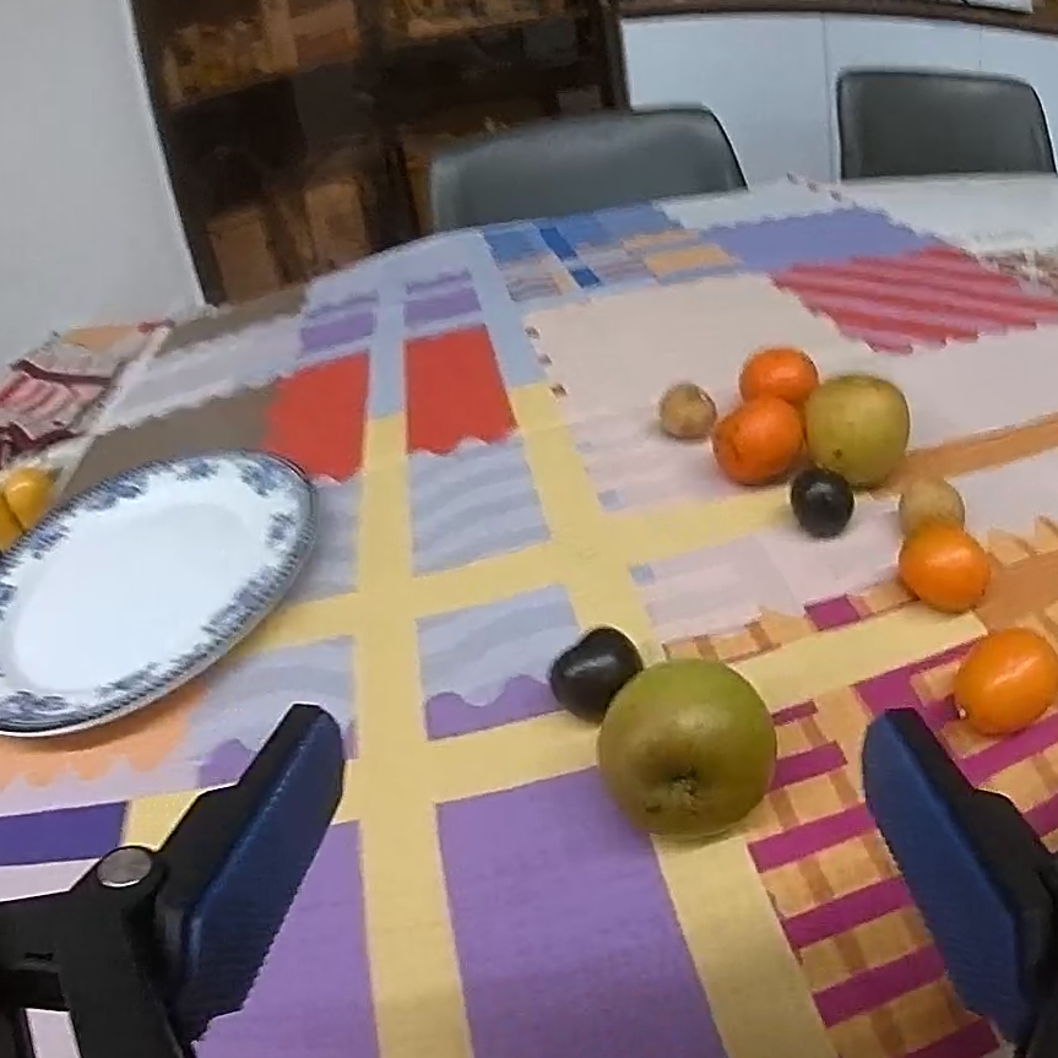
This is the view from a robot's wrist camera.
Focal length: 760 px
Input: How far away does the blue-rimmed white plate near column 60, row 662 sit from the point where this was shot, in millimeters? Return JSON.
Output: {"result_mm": 277}
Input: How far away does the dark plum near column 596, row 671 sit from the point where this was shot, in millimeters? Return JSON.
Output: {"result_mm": 229}
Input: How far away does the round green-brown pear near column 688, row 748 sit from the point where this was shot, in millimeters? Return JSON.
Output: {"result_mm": 179}
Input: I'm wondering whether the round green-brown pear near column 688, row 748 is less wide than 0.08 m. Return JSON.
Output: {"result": true}
